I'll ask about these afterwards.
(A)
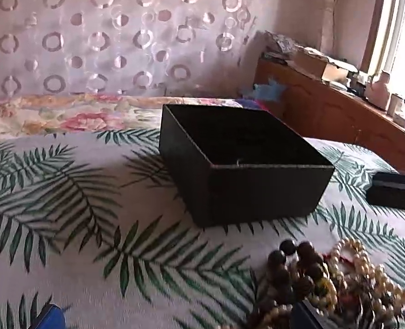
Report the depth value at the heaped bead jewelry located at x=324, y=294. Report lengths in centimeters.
16.5 cm
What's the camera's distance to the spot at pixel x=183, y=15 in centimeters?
187.1 cm
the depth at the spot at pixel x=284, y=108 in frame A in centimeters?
200.1 cm
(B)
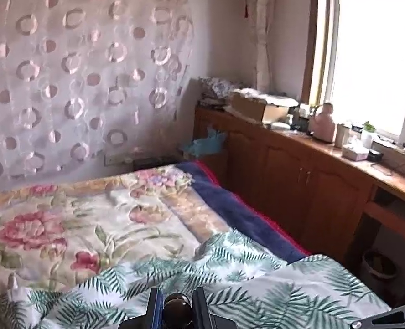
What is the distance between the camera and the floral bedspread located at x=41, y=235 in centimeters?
84.6 cm
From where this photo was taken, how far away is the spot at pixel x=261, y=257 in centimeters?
85.7 cm
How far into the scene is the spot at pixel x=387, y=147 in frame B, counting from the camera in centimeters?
139.4 cm
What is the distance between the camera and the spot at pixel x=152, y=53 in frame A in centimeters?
195.0 cm
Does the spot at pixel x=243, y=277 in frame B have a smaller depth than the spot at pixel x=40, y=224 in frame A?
no
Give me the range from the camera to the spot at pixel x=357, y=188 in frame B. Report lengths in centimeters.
122.4 cm
